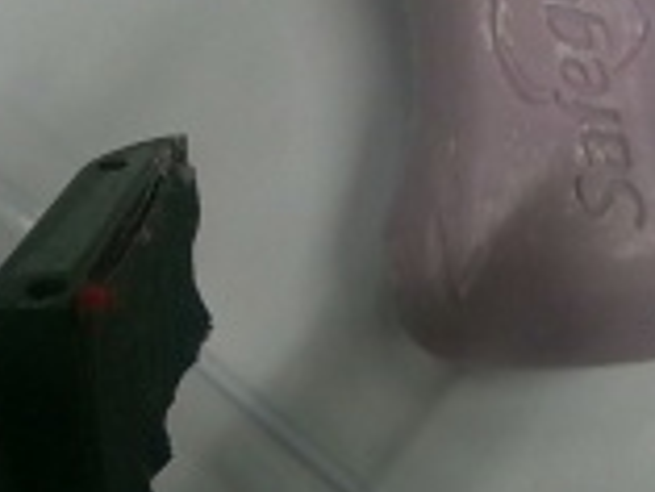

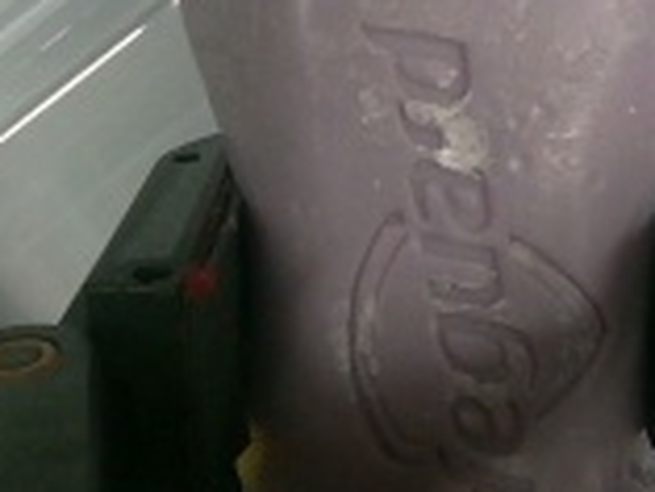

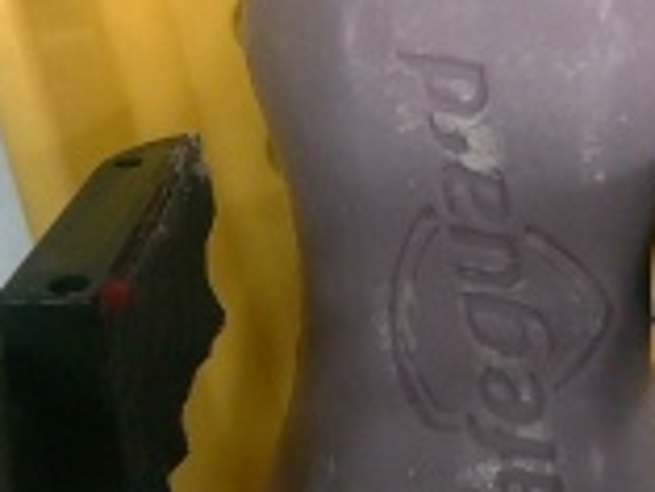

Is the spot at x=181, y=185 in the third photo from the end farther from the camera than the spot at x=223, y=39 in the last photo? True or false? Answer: false
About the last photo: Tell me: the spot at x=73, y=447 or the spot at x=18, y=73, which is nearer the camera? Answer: spot at x=73, y=447
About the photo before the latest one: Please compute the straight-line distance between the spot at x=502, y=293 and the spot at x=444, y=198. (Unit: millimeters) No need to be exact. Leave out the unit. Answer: 9
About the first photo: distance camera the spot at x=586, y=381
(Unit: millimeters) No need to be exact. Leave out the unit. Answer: 151
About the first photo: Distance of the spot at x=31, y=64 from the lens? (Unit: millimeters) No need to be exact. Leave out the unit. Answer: 161
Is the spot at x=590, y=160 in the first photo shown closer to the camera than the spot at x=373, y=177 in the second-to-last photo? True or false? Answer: false
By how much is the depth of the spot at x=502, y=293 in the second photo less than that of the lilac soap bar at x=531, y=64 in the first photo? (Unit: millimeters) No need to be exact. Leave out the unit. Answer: 53
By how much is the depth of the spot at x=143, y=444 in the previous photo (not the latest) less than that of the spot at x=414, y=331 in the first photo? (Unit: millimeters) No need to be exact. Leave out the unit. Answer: 58
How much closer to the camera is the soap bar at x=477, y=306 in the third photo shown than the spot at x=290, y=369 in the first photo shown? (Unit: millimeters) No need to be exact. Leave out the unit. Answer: 72
